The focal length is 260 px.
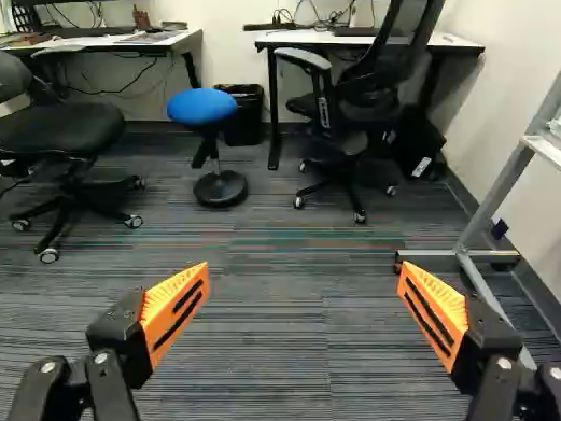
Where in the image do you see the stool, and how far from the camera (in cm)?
(201, 106), 116.1 cm

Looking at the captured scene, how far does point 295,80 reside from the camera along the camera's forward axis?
77.60 inches

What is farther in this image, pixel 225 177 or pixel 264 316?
pixel 225 177

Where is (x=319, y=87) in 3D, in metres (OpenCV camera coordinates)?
(0.165, -0.518, 1.067)

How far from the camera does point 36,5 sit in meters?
1.758

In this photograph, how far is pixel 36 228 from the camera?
1.441 meters

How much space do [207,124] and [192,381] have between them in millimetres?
1000

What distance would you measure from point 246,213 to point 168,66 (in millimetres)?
1376

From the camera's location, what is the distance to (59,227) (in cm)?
136.2

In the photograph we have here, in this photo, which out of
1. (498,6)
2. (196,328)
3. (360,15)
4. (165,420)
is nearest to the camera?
(165,420)

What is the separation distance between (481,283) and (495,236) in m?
0.409

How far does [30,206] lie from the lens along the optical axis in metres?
1.574

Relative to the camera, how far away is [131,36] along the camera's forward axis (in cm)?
154.5

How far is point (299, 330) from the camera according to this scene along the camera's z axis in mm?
973

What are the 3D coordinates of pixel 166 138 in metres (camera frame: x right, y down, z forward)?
(-0.960, -0.615, 2.235)

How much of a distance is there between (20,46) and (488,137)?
2.517 meters

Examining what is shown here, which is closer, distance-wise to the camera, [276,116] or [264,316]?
[264,316]

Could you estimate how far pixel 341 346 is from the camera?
91.9cm
